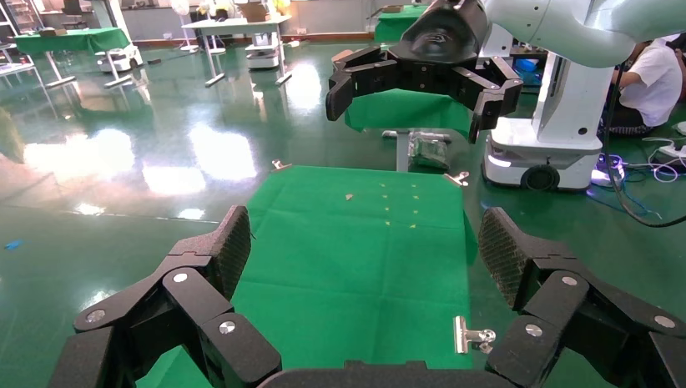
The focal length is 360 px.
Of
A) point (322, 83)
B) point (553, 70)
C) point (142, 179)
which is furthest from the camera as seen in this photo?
point (322, 83)

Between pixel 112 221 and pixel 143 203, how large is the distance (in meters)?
0.20

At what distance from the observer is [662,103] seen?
231.3cm

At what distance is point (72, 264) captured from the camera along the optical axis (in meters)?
1.75

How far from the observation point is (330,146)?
2841mm

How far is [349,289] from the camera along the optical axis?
2.331 feet

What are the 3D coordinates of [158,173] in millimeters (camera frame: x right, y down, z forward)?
(-1265, -143, 2489)

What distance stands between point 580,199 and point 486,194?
491mm

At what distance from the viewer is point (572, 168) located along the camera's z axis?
1.84 meters

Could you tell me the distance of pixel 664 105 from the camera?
91.27 inches

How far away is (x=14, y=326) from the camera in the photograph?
4.798ft

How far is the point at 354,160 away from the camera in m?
2.65

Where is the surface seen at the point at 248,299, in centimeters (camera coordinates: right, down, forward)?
(-18.1, 20.2, 69.3)

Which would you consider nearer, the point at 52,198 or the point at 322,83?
the point at 52,198

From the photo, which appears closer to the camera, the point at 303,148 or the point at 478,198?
the point at 478,198

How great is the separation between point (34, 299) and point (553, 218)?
242.5cm

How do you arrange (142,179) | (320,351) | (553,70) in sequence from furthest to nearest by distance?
1. (142,179)
2. (553,70)
3. (320,351)

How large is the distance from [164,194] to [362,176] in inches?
66.74

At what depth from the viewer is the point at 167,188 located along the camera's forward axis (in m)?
2.33

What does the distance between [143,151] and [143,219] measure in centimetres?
91.6

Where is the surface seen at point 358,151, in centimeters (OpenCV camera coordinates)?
(11.7, -32.3, 276.7)

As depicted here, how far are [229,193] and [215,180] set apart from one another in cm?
19.8

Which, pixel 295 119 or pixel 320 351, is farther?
pixel 295 119
